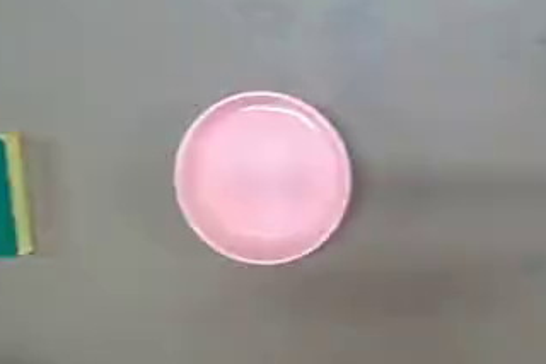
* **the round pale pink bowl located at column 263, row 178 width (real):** 5.4in
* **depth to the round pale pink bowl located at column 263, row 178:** 21.5in
